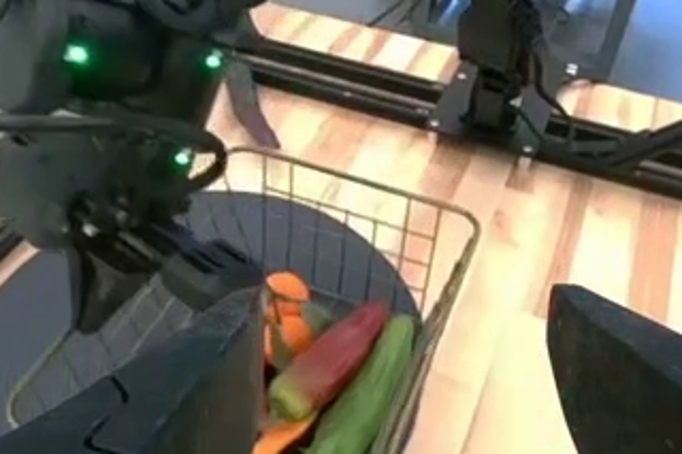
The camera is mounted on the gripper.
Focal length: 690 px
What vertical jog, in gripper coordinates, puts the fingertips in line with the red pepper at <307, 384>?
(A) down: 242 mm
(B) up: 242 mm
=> A
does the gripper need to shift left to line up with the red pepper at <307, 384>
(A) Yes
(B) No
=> A
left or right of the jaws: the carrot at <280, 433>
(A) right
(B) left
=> B
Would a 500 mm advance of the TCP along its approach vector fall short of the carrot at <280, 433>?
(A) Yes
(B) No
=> B
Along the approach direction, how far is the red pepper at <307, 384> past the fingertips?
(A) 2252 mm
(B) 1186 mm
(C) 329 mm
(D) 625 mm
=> C
